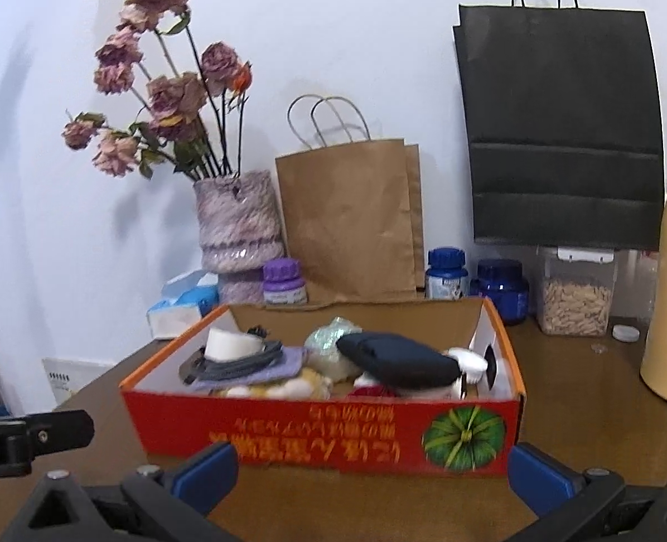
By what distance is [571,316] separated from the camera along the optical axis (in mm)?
479

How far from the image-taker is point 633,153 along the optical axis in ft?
1.302

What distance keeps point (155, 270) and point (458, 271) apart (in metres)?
0.614

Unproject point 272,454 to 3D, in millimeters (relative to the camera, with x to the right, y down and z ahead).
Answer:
(-49, 139, 295)

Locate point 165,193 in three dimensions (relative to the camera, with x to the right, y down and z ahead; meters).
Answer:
(-0.335, -0.164, 0.777)

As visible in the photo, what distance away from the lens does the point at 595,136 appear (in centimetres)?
41.6

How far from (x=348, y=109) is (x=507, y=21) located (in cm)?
28.0

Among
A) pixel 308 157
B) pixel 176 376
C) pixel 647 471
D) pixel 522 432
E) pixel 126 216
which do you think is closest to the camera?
pixel 647 471

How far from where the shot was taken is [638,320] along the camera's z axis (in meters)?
0.510

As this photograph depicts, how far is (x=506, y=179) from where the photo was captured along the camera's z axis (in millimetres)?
468

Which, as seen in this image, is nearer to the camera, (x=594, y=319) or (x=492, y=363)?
(x=492, y=363)

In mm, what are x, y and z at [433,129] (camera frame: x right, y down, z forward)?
(144, -219, 590)

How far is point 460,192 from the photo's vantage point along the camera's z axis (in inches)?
23.60

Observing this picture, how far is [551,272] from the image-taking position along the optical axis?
479 mm

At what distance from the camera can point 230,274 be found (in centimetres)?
62.5

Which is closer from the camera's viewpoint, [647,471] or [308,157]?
[647,471]

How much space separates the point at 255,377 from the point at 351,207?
1.043 feet

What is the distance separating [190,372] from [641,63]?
0.644 metres

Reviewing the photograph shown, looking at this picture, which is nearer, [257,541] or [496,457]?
[257,541]

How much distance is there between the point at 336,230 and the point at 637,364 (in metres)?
0.441

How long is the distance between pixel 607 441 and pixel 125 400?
42.0 centimetres

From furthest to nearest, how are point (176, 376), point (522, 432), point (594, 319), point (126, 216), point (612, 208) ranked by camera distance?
point (126, 216) → point (594, 319) → point (612, 208) → point (176, 376) → point (522, 432)

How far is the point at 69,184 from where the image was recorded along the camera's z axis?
862 millimetres
